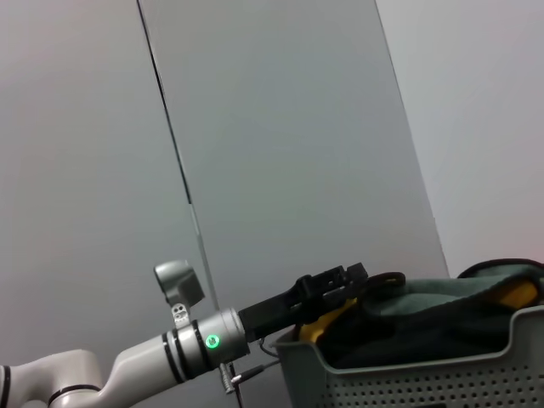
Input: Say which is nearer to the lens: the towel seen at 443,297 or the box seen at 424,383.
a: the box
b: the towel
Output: a
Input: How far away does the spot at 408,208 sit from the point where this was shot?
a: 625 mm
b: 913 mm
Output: b
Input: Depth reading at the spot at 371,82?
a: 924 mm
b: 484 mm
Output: a
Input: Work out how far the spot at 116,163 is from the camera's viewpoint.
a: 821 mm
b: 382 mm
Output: a
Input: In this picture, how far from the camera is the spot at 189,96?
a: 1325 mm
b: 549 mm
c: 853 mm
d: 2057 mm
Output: c
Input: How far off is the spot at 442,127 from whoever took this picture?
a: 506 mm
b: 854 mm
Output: b
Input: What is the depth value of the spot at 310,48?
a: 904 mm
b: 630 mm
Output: a
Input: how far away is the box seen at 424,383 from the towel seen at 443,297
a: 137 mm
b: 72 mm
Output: a
